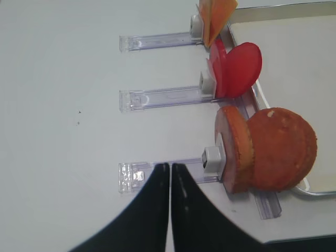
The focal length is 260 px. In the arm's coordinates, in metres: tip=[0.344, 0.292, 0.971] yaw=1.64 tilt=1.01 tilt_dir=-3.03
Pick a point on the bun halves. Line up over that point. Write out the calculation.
Bun halves: at (265, 149)
Spot straight below the gripper: (182, 248)
Offset right in the picture ~ 0.098 m
Offset up in the picture ~ 0.088 m
Picture right, in the arm's axes = (cos(yaw), sin(yaw)) = (cos(1.64), sin(1.64)) = (-0.069, 0.998)
Picture up, in the arm's axes = (-sin(yaw), cos(yaw)) = (-0.998, -0.069)
Move = offset right * picture right + offset up * picture up = 0.098 * (-0.069, 0.998) + 0.088 * (-0.998, -0.069) = (-0.095, 0.092) m
Goal = tip + move = (0.344, 0.292) + (-0.095, 0.092) = (0.249, 0.384) m
Length of the move = sqrt((-0.095)**2 + 0.092**2) = 0.132 m
Lined up to begin with (within 0.02 m)? 0.132 >= 0.02, so no
